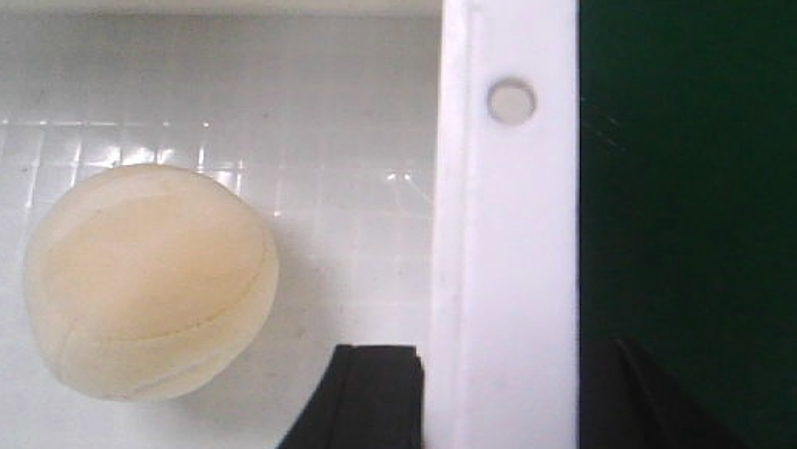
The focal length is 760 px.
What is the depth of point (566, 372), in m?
0.090
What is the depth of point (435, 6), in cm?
32.7
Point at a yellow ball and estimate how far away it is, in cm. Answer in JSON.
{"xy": [150, 284], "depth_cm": 24.7}
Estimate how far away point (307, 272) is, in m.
0.316
